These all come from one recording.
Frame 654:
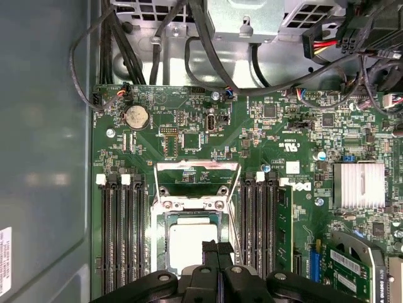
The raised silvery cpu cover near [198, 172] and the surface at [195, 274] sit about 5 inches from each other.
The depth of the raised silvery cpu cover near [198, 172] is 9 inches.
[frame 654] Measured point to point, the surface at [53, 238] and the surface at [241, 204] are 6 inches apart.
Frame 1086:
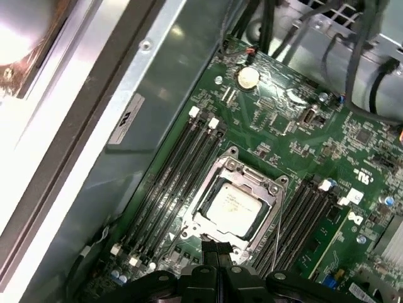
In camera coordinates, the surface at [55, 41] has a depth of 11 inches.
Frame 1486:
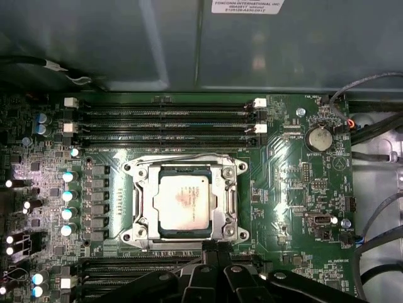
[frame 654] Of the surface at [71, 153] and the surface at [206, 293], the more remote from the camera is the surface at [71, 153].
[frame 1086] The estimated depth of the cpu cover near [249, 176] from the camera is 9 inches.
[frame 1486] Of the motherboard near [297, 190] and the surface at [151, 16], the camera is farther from the motherboard near [297, 190].
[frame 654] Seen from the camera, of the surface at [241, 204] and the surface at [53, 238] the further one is the surface at [241, 204].
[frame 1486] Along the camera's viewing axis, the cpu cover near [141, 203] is 8 inches out.
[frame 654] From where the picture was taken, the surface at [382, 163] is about 9 inches away.
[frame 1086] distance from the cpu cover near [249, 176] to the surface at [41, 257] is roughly 7 inches
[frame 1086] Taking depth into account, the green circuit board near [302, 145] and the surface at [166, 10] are 7 inches apart.
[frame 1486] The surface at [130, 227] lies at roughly 8 inches from the camera.
